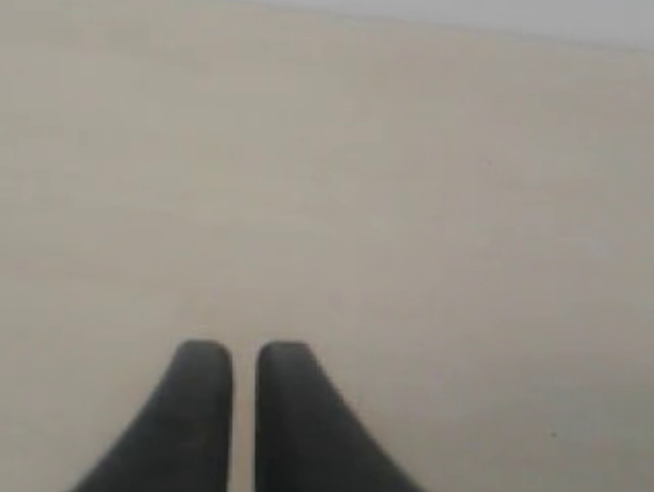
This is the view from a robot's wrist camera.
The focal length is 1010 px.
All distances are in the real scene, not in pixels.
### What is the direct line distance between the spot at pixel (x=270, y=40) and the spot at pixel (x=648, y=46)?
26.8 centimetres

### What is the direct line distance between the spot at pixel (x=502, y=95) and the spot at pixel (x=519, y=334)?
22.8 centimetres

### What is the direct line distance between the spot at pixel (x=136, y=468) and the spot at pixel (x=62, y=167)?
43.1 centimetres

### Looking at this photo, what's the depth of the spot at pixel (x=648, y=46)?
71.7 centimetres

